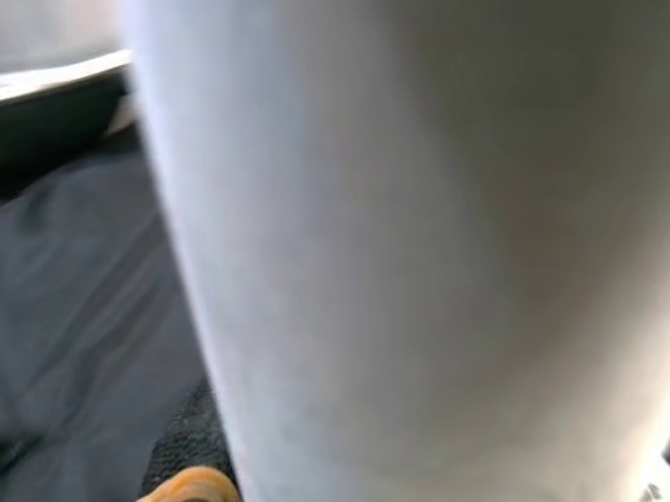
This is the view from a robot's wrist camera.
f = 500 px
<question>depth from camera for point (x=41, y=229)</question>
<answer>35.2 centimetres from the camera.</answer>
<question>Tell me the distance from the viewpoint to point (x=339, y=198).</question>
<answer>Its depth is about 4.9 centimetres.</answer>
<question>By what amount is point (x=15, y=234) deeper than point (x=277, y=82)?</question>
<answer>30.3 centimetres behind.</answer>
<question>In this picture, how far from the camera is the leg @ (x=417, y=252)?</question>
<answer>Roughly 4.9 centimetres.</answer>
<question>Assess if point (x=287, y=392) is at a larger distance from the camera than point (x=118, y=353).</question>
<answer>no</answer>
<question>From the camera, how far is point (x=321, y=58)?</question>
<answer>Somewhere near 4.6 centimetres.</answer>
